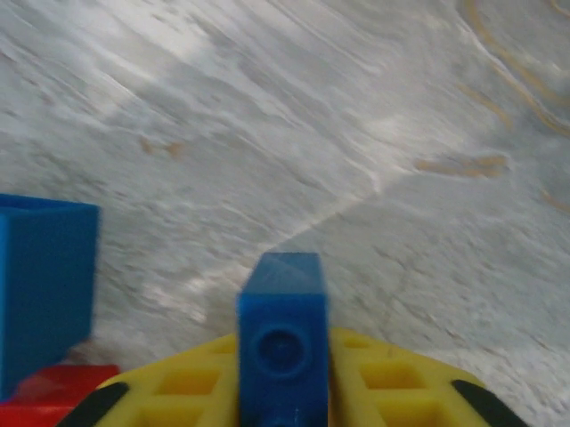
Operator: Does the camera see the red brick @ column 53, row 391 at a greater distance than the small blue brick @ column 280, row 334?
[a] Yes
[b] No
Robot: a
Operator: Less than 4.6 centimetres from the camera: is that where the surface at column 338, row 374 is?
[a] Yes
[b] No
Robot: b
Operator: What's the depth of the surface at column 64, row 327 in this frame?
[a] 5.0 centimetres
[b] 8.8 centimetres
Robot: b
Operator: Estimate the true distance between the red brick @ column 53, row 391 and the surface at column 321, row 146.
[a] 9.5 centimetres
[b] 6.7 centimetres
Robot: a
